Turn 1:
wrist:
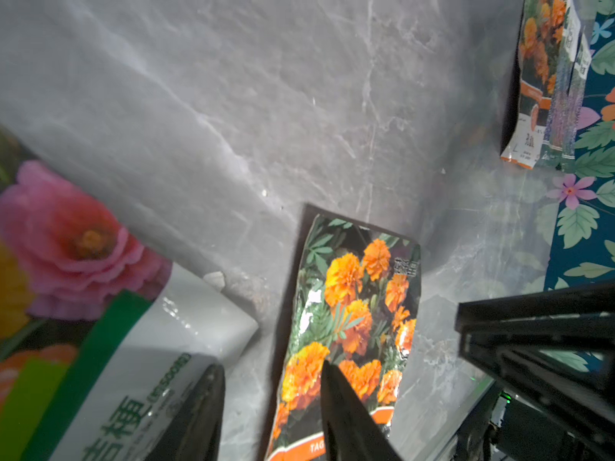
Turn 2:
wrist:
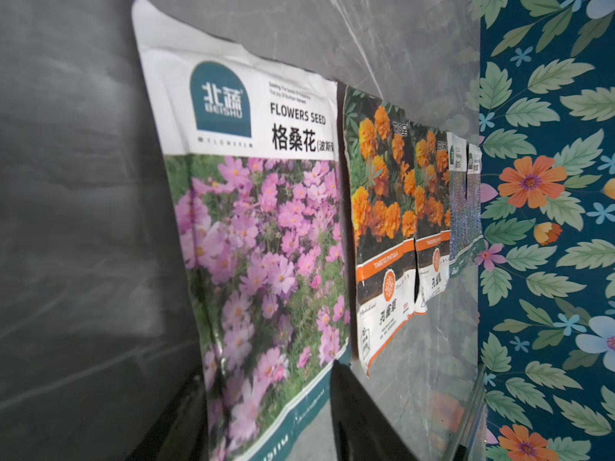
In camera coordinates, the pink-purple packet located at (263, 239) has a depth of 109 mm.
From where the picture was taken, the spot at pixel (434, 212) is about 302 mm away.
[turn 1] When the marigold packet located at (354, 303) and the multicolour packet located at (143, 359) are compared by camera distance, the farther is the marigold packet.
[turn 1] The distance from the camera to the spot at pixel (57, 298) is 57 mm.
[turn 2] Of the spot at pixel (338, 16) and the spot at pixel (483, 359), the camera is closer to the spot at pixel (338, 16).
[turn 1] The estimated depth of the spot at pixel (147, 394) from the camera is 72 mm.
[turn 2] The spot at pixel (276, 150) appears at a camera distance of 113 mm.
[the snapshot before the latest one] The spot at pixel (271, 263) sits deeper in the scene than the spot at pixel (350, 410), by 31 mm.
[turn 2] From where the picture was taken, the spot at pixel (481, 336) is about 610 mm away.
